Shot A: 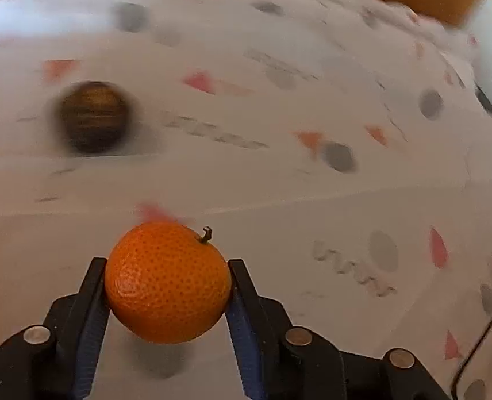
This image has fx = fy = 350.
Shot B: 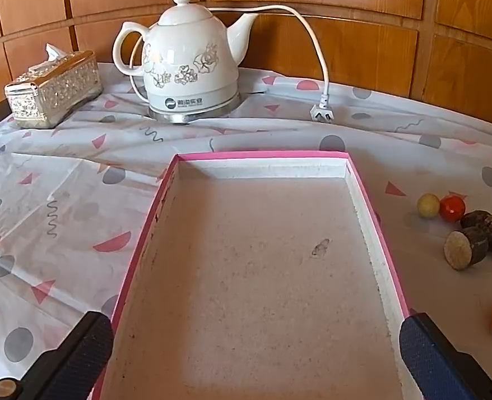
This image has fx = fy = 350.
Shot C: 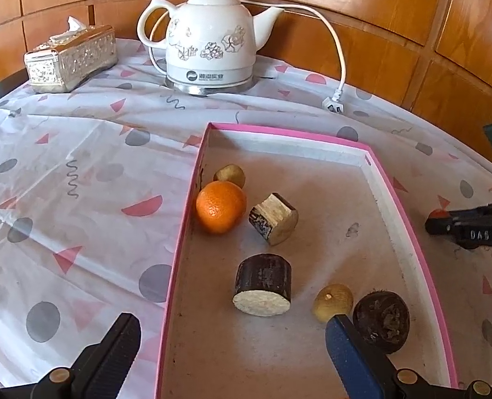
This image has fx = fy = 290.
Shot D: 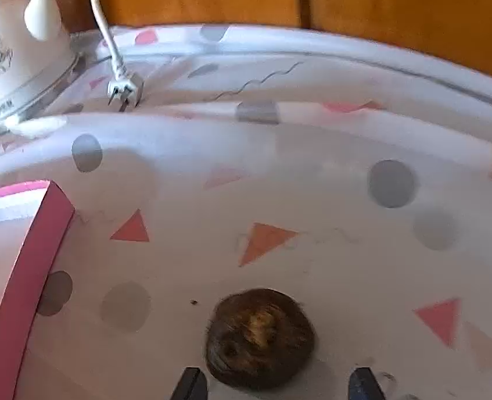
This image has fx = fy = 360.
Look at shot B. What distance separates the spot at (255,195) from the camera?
34.6 cm.
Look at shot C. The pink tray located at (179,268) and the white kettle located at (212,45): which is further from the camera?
The white kettle.
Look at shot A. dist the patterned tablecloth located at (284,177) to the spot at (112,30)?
17.6 cm.
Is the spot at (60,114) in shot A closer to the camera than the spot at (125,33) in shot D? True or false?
True.
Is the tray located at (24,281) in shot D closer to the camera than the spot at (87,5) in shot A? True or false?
True.
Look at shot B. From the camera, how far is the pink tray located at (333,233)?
29.6 cm.
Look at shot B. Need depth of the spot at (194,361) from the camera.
20.6 cm.
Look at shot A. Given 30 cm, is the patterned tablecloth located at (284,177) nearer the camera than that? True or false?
True.
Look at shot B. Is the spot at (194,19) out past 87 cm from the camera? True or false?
False.
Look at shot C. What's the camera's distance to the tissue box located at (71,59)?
41.3 cm.
